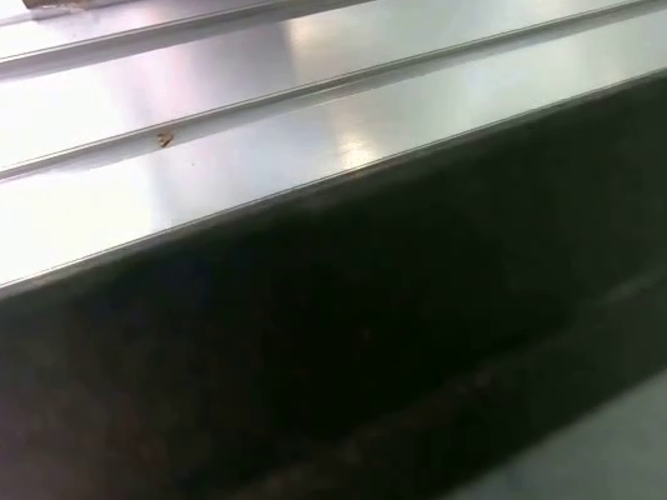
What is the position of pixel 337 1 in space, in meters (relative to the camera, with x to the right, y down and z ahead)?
(0.002, -0.109, 0.218)

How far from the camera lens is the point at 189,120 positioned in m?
0.190

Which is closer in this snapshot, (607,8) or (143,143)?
(143,143)

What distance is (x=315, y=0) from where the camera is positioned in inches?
8.51

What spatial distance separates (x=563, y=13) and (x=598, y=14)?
0.023 metres

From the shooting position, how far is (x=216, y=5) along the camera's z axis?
0.674 feet

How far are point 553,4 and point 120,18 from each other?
0.200 metres

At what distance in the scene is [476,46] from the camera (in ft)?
0.743

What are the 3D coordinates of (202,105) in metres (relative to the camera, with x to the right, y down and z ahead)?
(-0.051, -0.057, 0.197)

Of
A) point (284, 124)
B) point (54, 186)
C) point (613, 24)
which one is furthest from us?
point (613, 24)

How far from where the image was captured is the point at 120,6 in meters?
0.197

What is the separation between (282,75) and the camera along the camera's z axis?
206 mm

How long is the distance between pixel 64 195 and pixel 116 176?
0.019 metres

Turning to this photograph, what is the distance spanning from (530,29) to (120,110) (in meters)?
0.188

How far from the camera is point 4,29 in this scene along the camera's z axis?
7.37 inches

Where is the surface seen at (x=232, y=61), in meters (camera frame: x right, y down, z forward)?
(-0.041, -0.077, 0.203)

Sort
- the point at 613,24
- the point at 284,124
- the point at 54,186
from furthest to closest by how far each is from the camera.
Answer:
the point at 613,24
the point at 284,124
the point at 54,186

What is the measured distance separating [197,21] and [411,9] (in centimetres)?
9.4

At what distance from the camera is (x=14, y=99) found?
18.4cm

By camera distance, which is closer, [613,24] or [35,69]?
[35,69]

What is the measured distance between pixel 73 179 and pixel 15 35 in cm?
6.1

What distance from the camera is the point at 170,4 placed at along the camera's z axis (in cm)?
20.2

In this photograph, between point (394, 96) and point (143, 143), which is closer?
point (143, 143)
